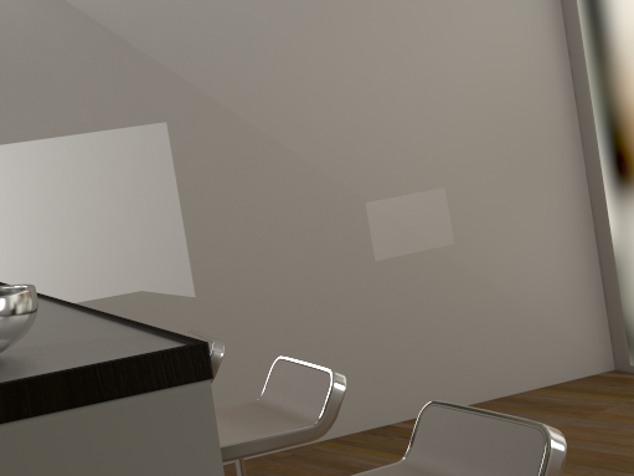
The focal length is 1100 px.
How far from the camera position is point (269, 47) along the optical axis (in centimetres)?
537

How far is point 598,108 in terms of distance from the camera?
19.5 feet

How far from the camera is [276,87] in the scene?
5.38 meters

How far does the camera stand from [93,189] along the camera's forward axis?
16.4 ft

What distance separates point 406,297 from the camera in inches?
224

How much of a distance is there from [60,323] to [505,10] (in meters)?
4.33

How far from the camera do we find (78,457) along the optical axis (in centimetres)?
152

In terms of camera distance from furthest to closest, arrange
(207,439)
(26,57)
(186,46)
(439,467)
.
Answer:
(186,46) > (26,57) > (439,467) > (207,439)

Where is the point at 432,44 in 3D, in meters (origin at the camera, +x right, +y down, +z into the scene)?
(0.60, -1.01, 5.75)

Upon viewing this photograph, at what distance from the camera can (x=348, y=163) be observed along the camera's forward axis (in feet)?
18.2

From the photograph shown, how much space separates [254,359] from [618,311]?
2.06m

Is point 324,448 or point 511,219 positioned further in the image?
point 511,219

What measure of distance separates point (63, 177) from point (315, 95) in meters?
1.34

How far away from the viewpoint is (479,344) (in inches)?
231

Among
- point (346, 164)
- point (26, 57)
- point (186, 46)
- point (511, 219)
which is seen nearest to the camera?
point (26, 57)

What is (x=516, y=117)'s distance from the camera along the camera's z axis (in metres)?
5.96

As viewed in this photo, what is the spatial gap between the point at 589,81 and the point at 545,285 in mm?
1104

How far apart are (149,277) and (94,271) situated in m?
0.26

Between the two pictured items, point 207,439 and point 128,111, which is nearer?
point 207,439

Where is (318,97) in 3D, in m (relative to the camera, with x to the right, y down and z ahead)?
(0.01, -0.70, 5.48)

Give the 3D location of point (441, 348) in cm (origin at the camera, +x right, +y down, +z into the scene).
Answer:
(63, 56, 577)

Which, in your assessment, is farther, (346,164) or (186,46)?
(346,164)

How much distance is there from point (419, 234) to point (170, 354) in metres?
4.22
